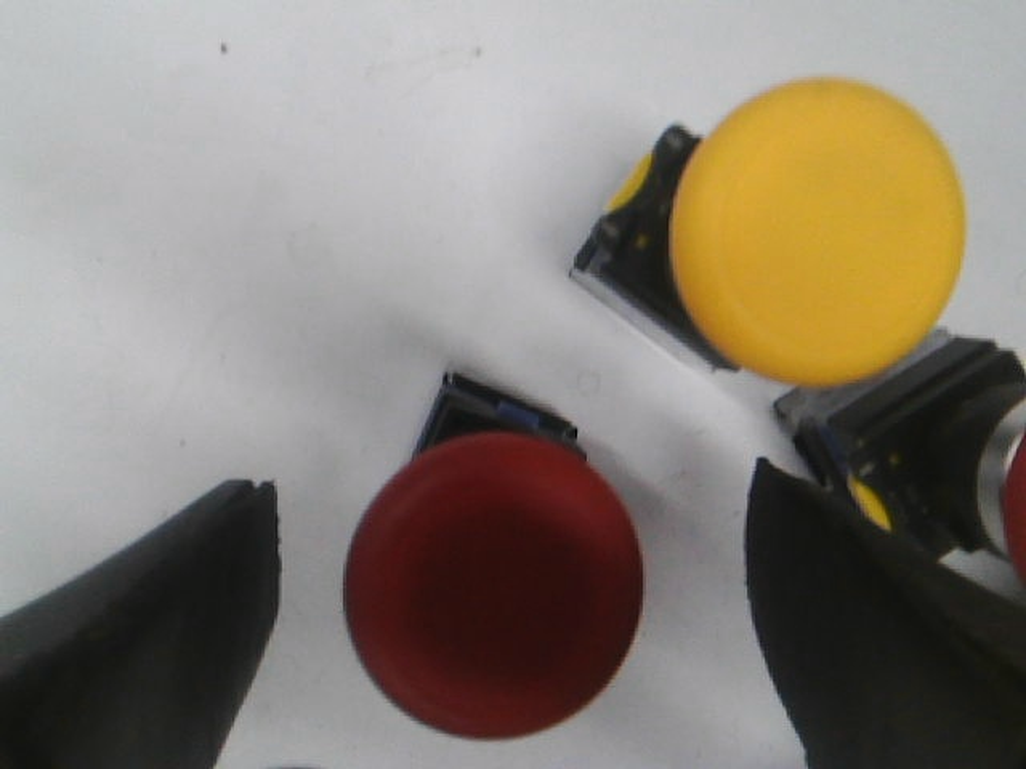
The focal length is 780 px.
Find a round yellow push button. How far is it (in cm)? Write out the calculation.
Pixel: (818, 223)
Endpoints: (781, 378), (854, 83)
Apparent size = sqrt((854 - 781)**2 + (378 - 83)**2) = 304 px
Actual size ~ 3.9 cm
Depth = focal length * actual size / apparent size = 780 * 3.9 / 304 = 10.0 cm
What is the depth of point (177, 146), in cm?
16.4
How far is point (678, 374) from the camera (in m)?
0.177
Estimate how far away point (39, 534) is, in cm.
16.5
